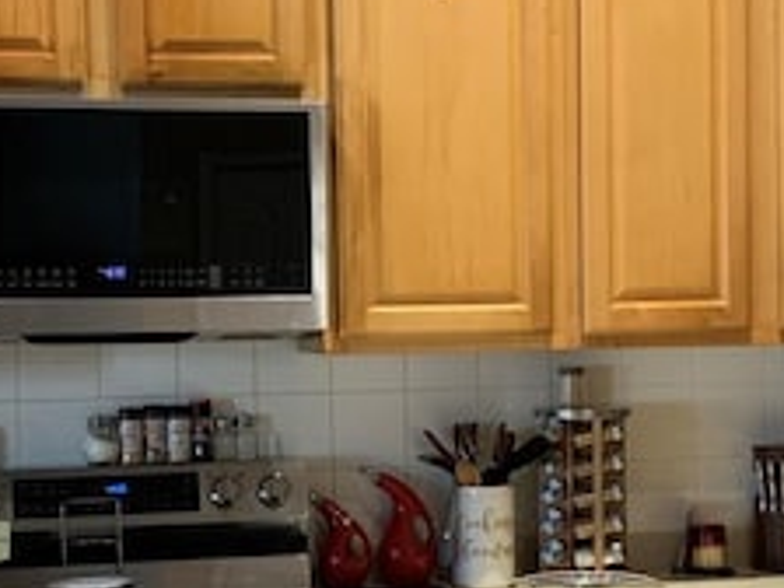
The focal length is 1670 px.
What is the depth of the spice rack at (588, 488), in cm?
316.2
